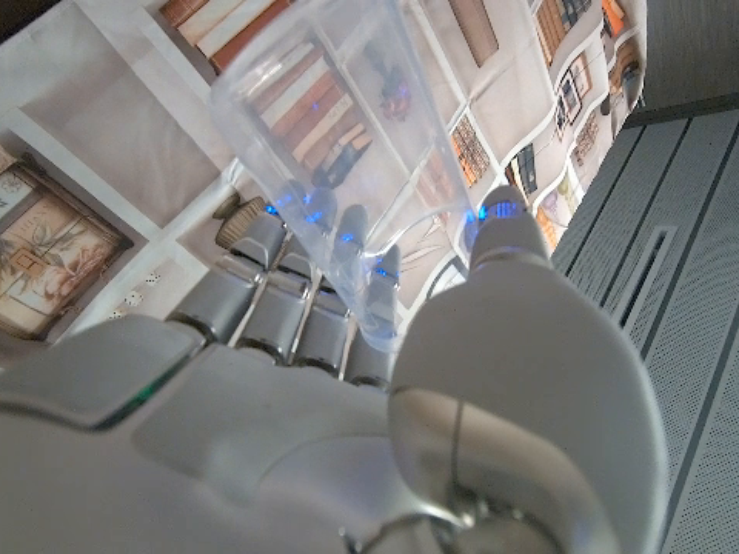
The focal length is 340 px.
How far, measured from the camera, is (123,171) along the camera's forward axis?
0.374 meters

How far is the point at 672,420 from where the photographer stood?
1.065 meters

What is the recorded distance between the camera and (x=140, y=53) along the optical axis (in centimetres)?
35.8

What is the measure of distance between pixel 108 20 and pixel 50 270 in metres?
0.234

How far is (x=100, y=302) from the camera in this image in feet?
1.258

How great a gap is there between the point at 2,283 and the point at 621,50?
4.283 ft

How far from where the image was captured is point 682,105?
1757 millimetres

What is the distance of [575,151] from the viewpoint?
2.800ft

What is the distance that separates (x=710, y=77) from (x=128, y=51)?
7.706ft

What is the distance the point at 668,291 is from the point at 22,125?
1.793 metres

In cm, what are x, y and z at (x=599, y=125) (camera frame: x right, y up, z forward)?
(61.3, 37.2, 90.3)

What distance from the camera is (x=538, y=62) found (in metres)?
0.684

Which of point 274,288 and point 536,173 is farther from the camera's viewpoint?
point 536,173

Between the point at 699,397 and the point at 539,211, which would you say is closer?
the point at 539,211

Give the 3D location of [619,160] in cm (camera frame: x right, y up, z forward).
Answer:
(139.4, 59.6, 188.1)

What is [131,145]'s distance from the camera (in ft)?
1.220

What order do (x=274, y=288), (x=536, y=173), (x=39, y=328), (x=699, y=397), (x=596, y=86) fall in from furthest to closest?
1. (x=699, y=397)
2. (x=596, y=86)
3. (x=536, y=173)
4. (x=39, y=328)
5. (x=274, y=288)

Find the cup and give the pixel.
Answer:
(354, 140)
